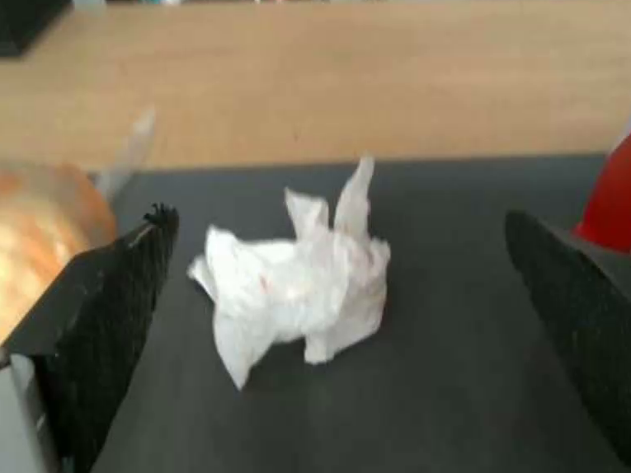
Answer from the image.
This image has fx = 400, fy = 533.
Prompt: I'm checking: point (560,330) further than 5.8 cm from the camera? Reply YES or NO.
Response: YES

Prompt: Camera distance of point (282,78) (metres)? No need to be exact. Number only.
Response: 0.36

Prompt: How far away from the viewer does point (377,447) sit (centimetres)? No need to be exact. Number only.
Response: 16

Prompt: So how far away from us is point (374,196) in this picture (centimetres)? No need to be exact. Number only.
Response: 26

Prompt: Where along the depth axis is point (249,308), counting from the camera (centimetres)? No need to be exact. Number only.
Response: 18

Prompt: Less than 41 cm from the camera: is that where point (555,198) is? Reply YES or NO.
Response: YES

